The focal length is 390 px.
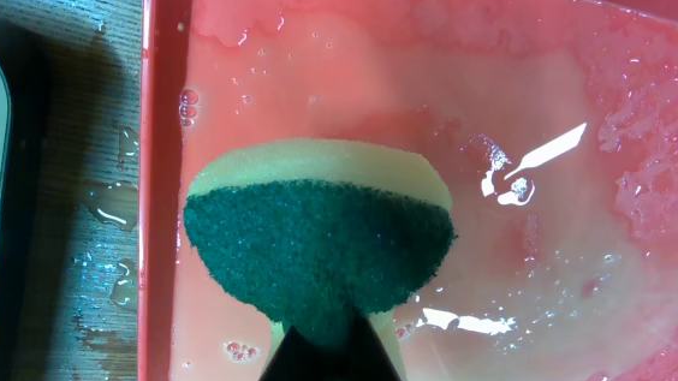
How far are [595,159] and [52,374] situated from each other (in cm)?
30.4

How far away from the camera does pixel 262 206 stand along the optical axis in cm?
8.2

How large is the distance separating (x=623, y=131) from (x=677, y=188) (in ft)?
0.189

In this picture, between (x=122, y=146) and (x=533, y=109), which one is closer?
(x=122, y=146)

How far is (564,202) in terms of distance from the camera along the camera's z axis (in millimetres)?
210

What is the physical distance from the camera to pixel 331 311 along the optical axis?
0.267ft

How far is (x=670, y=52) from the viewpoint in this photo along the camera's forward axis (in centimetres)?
18.7

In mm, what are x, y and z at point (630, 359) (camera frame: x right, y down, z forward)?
(206, 120, 273)

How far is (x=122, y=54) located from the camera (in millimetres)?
150

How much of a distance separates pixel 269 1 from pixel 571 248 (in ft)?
0.673

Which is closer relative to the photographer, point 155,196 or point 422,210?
point 422,210

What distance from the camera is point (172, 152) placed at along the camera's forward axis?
16.2 centimetres

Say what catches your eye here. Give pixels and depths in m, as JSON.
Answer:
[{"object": "tray", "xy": [549, 256], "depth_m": 0.223}, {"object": "sponge", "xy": [315, 237], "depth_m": 0.081}]

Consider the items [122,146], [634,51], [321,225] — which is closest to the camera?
[321,225]

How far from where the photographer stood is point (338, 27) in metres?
0.158

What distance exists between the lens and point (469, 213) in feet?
0.662

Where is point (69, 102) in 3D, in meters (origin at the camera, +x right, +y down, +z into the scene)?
(-0.107, -0.035, 0.152)

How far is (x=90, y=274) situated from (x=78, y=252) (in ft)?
0.040
